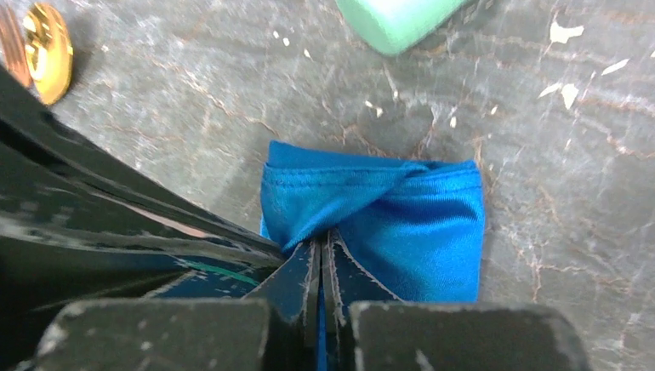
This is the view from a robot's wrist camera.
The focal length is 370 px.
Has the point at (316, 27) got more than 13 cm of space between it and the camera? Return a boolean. true
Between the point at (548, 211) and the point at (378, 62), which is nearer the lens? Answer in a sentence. The point at (548, 211) is the nearer one.
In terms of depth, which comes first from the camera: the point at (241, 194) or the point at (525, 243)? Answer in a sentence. The point at (525, 243) is nearer the lens.
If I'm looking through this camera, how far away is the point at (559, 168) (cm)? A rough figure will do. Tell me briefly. Looks like 14 cm.
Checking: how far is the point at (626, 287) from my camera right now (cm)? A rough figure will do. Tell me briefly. Somewhere near 12 cm.
